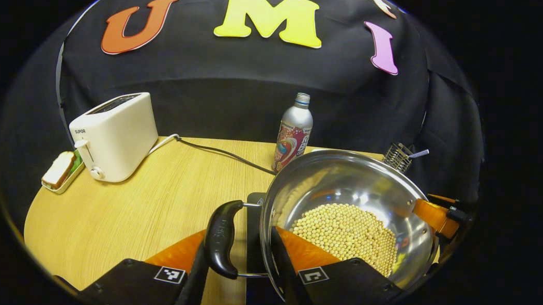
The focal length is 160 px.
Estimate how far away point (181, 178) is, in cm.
29.5
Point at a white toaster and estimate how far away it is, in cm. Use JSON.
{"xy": [114, 135], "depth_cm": 21.1}
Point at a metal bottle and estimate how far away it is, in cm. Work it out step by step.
Pixel: (294, 133)
Endpoints: (279, 130), (309, 136)
Apparent span = sqrt((309 - 279)**2 + (136 - 130)**2) = 31 px
Real span ~ 5.2 cm
Distance from the camera = focal length * real span / apparent span = 160 * 5.2 / 31 = 26.8 cm
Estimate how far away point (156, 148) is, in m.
0.364
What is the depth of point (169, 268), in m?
0.069
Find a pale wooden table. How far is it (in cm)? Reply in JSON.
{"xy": [135, 205], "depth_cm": 22.3}
